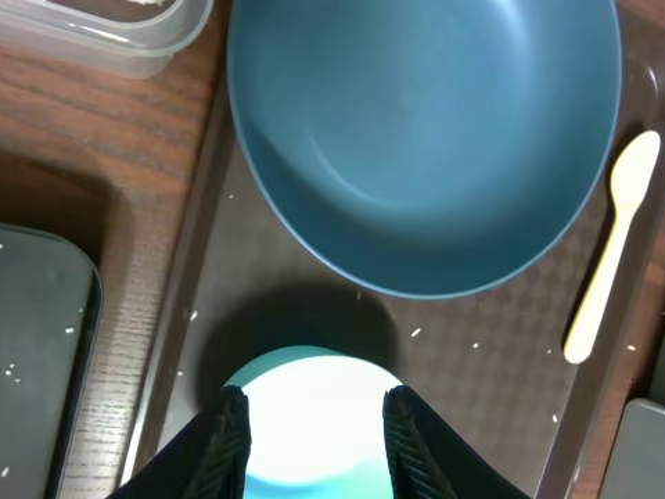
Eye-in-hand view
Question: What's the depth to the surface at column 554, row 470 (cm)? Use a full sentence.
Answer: The surface at column 554, row 470 appears at a camera distance of 32.8 centimeters.

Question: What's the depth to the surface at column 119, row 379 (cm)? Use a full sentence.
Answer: The surface at column 119, row 379 appears at a camera distance of 22.1 centimeters.

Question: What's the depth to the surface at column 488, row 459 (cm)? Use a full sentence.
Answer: The surface at column 488, row 459 appears at a camera distance of 30.9 centimeters.

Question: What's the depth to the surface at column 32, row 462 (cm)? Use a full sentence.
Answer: The surface at column 32, row 462 appears at a camera distance of 21.1 centimeters.

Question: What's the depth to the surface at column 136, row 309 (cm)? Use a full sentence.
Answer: The surface at column 136, row 309 appears at a camera distance of 21.9 centimeters.

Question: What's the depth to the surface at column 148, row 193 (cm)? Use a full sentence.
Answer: The surface at column 148, row 193 appears at a camera distance of 21.4 centimeters.

